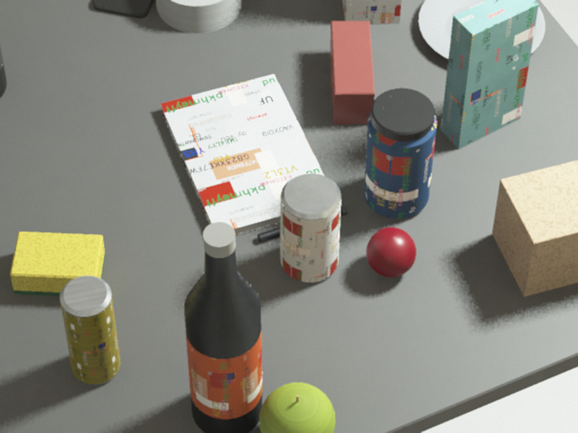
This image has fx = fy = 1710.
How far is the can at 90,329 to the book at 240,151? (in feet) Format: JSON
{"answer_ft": 1.2}
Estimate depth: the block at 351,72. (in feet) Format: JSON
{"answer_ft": 6.8}
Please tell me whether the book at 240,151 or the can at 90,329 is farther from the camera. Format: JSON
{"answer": "book"}
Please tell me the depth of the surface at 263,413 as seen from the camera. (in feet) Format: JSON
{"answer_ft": 5.8}
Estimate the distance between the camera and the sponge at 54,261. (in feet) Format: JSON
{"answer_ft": 6.2}
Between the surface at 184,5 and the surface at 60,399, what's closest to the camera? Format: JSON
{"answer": "surface at 60,399"}
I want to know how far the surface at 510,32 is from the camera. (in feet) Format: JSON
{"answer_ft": 6.4}
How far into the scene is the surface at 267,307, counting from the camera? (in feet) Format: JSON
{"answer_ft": 6.3}
